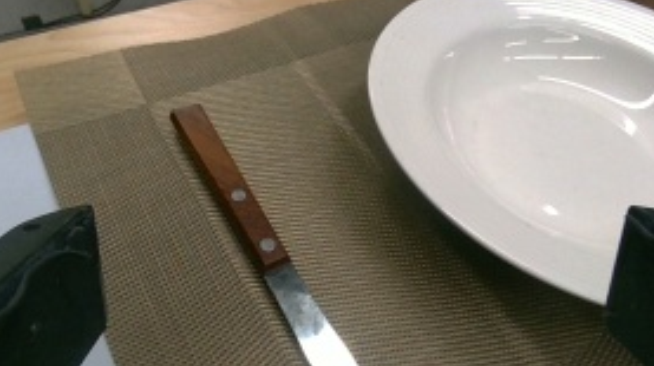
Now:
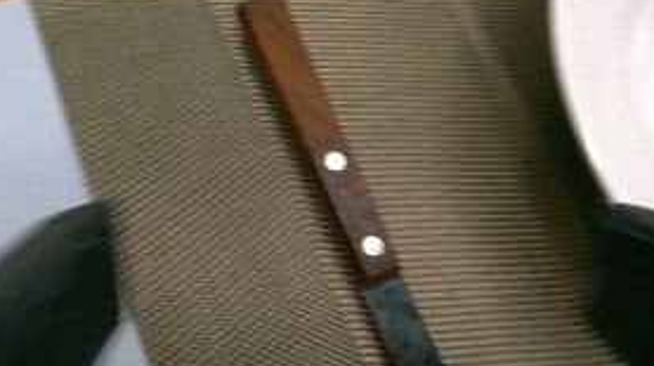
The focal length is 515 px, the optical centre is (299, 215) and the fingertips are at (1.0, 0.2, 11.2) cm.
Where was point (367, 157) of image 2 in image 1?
[266, 198]
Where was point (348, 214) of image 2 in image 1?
[249, 226]
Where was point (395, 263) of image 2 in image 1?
[285, 254]
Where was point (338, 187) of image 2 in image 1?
[242, 211]
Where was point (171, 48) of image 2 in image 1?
[127, 145]
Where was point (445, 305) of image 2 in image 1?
[331, 287]
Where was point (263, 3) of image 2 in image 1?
[187, 109]
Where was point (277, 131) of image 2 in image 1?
[201, 187]
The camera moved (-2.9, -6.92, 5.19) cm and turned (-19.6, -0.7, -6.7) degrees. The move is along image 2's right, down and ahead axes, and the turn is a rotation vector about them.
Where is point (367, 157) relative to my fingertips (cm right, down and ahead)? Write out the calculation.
Match in image 1: (266, 198)
Lens distortion: small
With the camera's turn undone = (266, 198) rotated by (19.6, 0.7, 6.7) degrees = (283, 9)
Disparity in y = 9 - 157 = -148 px
Pixels from centre = 9 - 215 = -206 px
Depth = (focal length · move down - pixels from centre · move ahead) / disparity = (515 · (-6.92) - (-206) · 5.19) / (-148) = (-3563.8 - (-1069.14)) / (-148) = -2494.66 / (-148) = 16.9 cm
Right of the camera = (x - centre x) · depth / focal length = (367 - 299) · 16.9 / 515 = 2.2 cm
Down from the camera = (y - centre y) · depth / focal length = (157 - 215) · 16.9 / 515 = -1.9 cm
From the fingertips = (right, down, depth) - fingertips = (2.2, -1.9, 16.9) - (1.0, 0.2, 11.2) = (1.2, -2.1, 5.7) cm
Between the fingers? no
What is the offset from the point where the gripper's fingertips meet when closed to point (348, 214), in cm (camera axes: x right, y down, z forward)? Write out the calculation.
Match in image 1: (249, 226)
Lens distortion: small
With the camera's turn undone = (249, 226) rotated by (19.6, 0.7, 6.7) degrees = (263, 38)
Disparity in y = 38 - 214 = -176 px
Pixels from centre = 38 - 215 = -177 px
Depth = (focal length · move down - pixels from centre · move ahead) / disparity = (515 · (-6.92) - (-177) · 5.19) / (-176) = (-3563.8 - (-918.63)) / (-176) = -2645.17 / (-176) = 15.0 cm
Right of the camera = (x - centre x) · depth / focal length = (348 - 299) · 15.0 / 515 = 1.4 cm
Down from the camera = (y - centre y) · depth / focal length = (214 - 215) · 15.0 / 515 = 0.0 cm
From the fingertips = (right, down, depth) - fingertips = (1.4, 0.0, 15.0) - (1.0, 0.2, 11.2) = (0.4, -0.2, 3.8) cm
Between the fingers? no
